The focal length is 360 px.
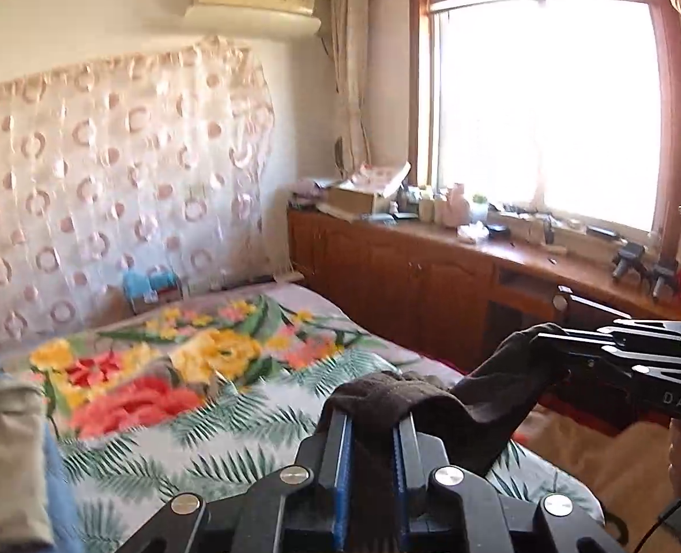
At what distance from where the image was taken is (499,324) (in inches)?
56.11

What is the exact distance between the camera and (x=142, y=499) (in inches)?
11.92

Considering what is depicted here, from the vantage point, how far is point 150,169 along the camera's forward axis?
1.756 meters

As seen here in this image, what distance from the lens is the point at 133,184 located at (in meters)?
1.720

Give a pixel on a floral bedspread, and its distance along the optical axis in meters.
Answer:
[221,371], 0.994 meters

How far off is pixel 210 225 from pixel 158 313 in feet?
2.789

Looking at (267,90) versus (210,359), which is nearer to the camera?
(210,359)

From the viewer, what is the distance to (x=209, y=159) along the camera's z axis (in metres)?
1.954

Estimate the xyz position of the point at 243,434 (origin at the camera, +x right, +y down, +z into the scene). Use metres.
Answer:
(-0.130, 0.200, 0.419)

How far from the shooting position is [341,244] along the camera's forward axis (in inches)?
79.75

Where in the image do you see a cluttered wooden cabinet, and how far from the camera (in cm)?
(439, 274), 156.4 cm

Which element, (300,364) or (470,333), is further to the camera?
(470,333)

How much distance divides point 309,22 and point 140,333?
1964 millimetres

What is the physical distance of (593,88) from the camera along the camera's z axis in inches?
48.69

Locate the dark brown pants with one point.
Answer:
(474,400)

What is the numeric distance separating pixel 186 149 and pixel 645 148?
238.3 centimetres

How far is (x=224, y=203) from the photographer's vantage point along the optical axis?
2.083 meters

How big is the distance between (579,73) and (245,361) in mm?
1956

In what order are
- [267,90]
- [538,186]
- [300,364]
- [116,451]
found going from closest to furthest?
[116,451]
[300,364]
[538,186]
[267,90]

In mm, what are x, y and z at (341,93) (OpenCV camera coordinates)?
(-19, -1205, 2121)
